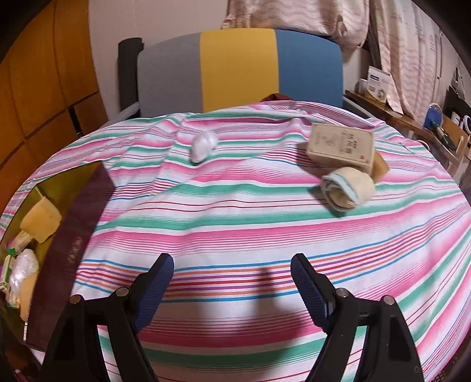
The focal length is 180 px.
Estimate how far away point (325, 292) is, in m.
0.07
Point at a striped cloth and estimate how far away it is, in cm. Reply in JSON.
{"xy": [235, 223], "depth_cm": 18.3}
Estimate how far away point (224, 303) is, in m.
0.13
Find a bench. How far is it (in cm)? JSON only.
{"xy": [265, 206], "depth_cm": 19.9}
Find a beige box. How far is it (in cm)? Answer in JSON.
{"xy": [341, 145], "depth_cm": 19.7}
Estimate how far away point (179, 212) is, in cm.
19.5
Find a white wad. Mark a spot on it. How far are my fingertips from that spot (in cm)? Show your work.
Where the fingertips would meet: at (232, 254), depth: about 12.9 cm
White wad: at (203, 145), depth: about 26.4 cm
Ahead = object depth - fingertip depth = 26.4 - 12.9 = 13.5 cm
Right of the fingertips: about -4.3 cm
Down from the fingertips: about -12.7 cm
Total distance = sqrt(ahead^2 + right^2 + down^2) = sqrt(13.5^2 + (-4.3)^2 + (-12.7)^2) = 19.0 cm
